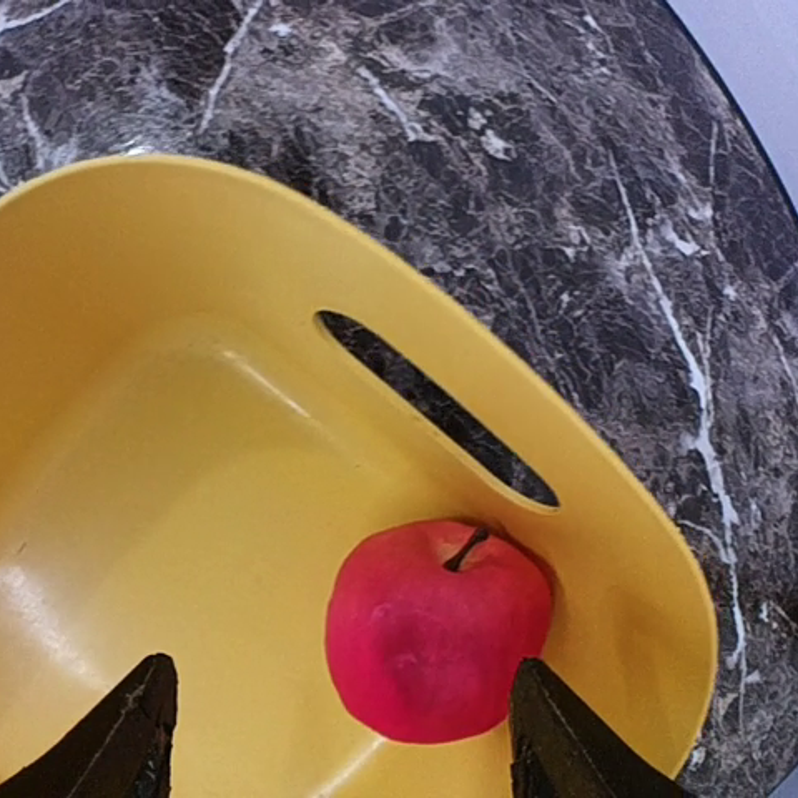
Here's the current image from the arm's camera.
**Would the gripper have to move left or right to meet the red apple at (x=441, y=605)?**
right

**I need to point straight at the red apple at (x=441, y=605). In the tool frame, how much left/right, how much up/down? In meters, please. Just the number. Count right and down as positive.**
[0.028, 0.033]

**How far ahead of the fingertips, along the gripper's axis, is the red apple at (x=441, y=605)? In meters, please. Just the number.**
0.053

